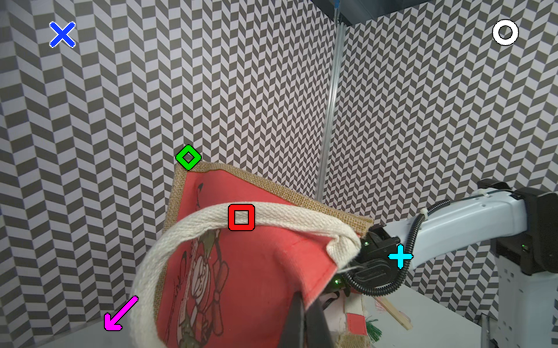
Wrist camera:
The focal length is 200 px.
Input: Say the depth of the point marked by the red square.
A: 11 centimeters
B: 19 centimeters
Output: A
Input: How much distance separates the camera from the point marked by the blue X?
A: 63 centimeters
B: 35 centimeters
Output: B
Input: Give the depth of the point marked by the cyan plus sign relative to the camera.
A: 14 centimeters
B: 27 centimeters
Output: B
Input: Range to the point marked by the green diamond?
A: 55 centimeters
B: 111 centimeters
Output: A
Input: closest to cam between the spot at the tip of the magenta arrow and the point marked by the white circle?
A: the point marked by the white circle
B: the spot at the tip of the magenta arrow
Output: B
